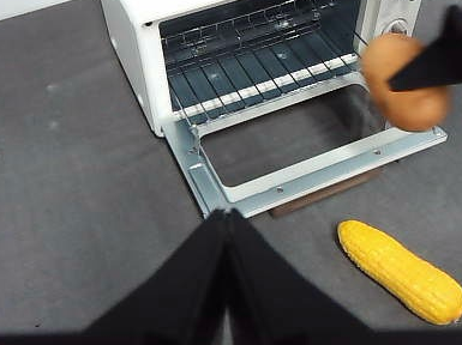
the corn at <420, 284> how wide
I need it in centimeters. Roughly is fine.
approx. 4 cm
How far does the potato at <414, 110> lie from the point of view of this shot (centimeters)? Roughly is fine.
approx. 49 cm
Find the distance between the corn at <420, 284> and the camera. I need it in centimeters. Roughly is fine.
approx. 50 cm
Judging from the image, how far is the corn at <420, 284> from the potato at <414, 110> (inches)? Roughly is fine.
approx. 6 in
